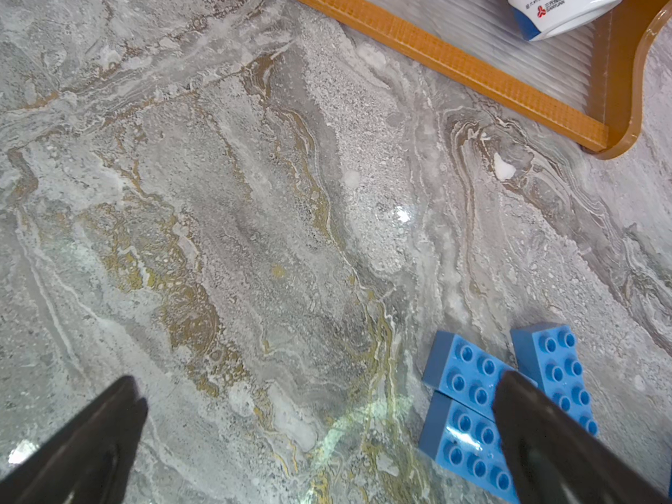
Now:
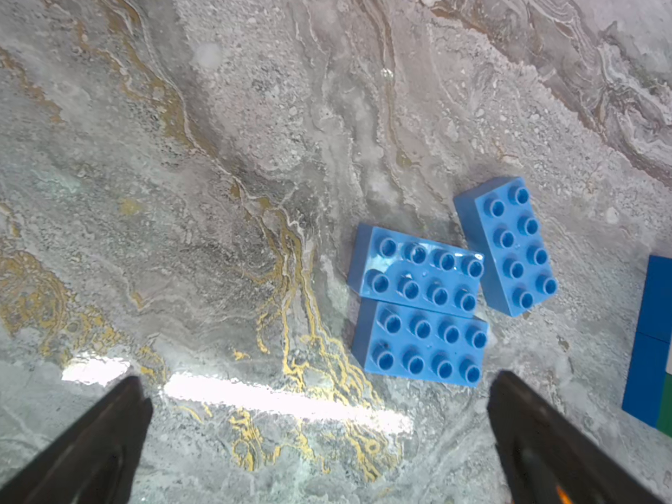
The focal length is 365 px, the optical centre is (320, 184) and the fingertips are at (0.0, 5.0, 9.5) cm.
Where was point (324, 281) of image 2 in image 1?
[404, 373]
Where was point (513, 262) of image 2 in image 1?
[561, 396]
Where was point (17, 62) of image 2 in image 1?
[234, 153]
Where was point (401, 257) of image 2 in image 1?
[475, 365]
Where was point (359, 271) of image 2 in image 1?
[437, 369]
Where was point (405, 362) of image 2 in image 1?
[470, 463]
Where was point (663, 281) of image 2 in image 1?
out of view
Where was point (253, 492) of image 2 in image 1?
out of view
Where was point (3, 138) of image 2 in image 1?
[211, 200]
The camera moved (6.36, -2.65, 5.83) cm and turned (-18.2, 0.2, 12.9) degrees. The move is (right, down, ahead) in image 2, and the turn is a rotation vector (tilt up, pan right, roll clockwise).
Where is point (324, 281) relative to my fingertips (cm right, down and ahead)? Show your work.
Same point in image 1: (404, 373)
Lens distortion: small
Corrected for the turn = (404, 373) rotated by (18.2, -0.2, -12.9) degrees = (419, 223)
Disparity in x = 419 - 324 = 95 px
Pixels from centre = 419 - 320 = 99 px
Depth = (focal length × move right - pixels from centre × move ahead) / disparity = (365 × 6.36 - 99 × 5.83) / 95 = (2321.4 - 577.17) / 95 = 1744.23 / 95 = 18.4 cm
Right of the camera ≈ 0.2 cm
Down from the camera ≈ 4.6 cm
Offset = (right, down, depth) - fingertips = (0.2, 4.6, 18.4) - (0.0, 5.0, 9.5) = (0.2, -0.4, 8.9) cm
Would the fingertips close on that exact spot? no
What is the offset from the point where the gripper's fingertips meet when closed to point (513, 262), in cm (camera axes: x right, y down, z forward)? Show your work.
Same point in image 1: (561, 396)
Lens distortion: small, but non-square pixels can throw off triangulation
Depth by eye ≈ 18.6 cm
Right of the camera ≈ 9.9 cm
Down from the camera ≈ 3.7 cm
Offset = (right, down, depth) - fingertips = (9.9, 3.7, 18.6) - (0.0, 5.0, 9.5) = (9.9, -1.3, 9.1) cm
Would the fingertips close on that exact spot? no
